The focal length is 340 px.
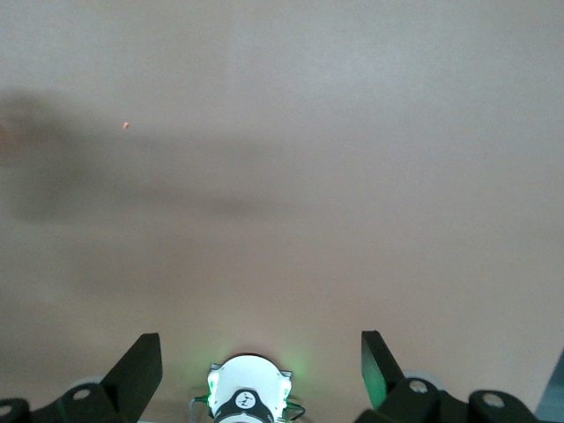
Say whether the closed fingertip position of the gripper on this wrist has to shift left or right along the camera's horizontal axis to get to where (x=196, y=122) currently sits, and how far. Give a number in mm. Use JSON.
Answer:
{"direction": "left", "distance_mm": 146}

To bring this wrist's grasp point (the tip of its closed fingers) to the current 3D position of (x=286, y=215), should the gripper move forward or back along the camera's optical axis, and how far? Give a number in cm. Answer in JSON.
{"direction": "forward", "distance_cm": 50.4}

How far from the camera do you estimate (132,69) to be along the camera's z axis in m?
0.583

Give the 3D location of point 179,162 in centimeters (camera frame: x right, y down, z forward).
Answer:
(-19.6, -9.4, 63.7)

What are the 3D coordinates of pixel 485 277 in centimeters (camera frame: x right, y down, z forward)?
(41.7, 13.4, 70.3)

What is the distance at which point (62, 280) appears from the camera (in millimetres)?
732

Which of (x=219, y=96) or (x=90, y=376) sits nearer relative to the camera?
(x=219, y=96)

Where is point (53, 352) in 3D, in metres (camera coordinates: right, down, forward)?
(-0.548, 0.333, 0.802)

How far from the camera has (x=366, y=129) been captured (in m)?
0.609

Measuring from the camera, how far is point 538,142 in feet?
1.996

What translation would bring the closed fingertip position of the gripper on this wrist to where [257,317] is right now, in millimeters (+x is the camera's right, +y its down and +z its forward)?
(-48, 171, 587)

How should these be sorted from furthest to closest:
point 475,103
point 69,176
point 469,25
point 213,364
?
point 213,364 → point 69,176 → point 475,103 → point 469,25

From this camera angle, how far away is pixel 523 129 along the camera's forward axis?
0.602m

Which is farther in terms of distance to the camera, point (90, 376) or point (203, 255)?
point (90, 376)

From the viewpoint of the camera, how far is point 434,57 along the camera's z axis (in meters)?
0.566

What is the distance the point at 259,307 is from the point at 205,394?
0.291 meters

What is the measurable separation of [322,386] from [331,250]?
1.188 feet

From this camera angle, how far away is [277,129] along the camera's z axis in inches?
24.10

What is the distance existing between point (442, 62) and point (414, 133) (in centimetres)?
12.3

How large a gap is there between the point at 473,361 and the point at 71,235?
3.034 ft

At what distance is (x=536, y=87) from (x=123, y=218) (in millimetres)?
792

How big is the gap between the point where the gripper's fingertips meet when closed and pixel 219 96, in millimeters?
515

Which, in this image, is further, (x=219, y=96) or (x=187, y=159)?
(x=187, y=159)

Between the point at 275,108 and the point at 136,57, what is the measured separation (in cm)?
25.1

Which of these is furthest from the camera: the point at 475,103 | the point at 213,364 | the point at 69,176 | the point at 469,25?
the point at 213,364

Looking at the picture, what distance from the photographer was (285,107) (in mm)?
599

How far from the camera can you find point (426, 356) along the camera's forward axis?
2.548ft
